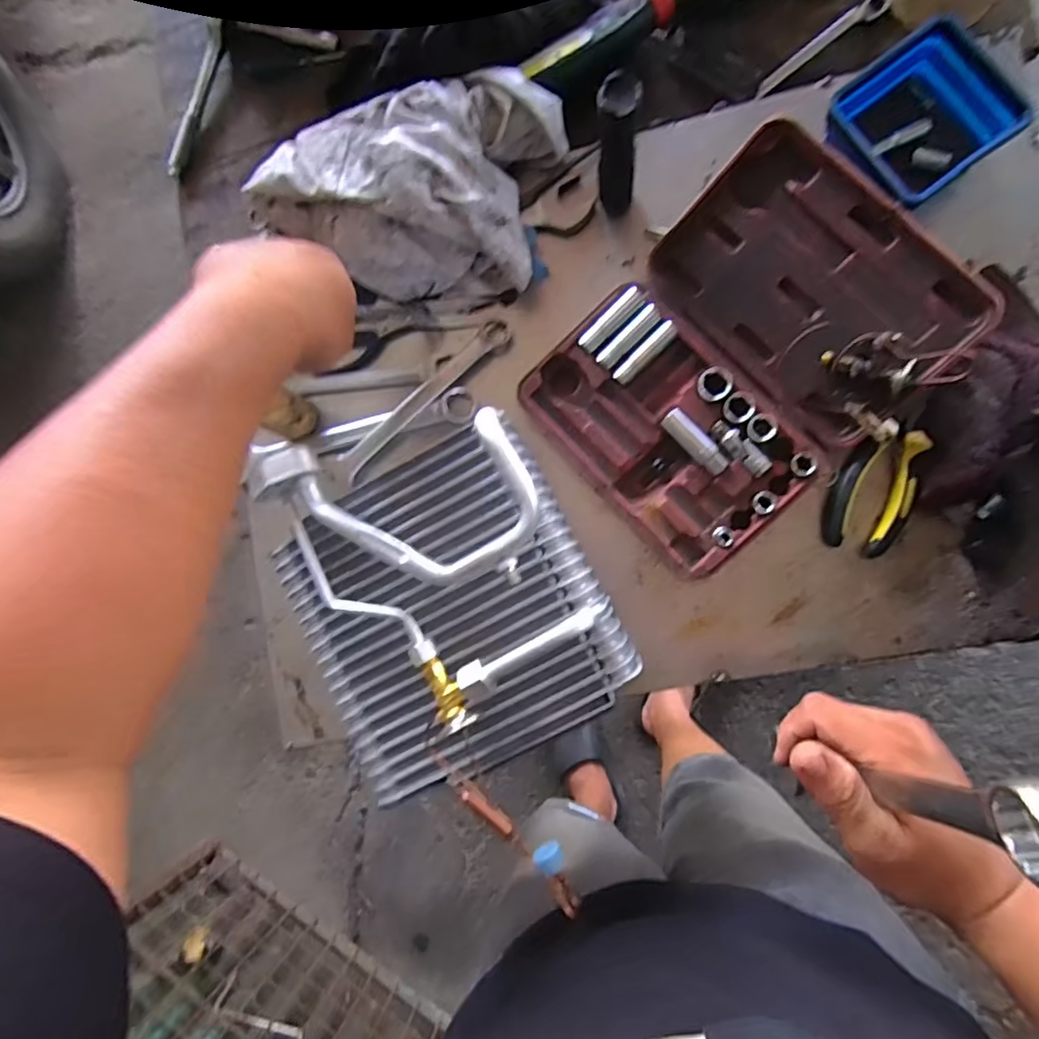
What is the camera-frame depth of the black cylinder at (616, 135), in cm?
48.4
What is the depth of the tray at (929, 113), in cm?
48.4
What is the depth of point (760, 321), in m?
0.460
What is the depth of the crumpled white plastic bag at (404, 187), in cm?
51.9
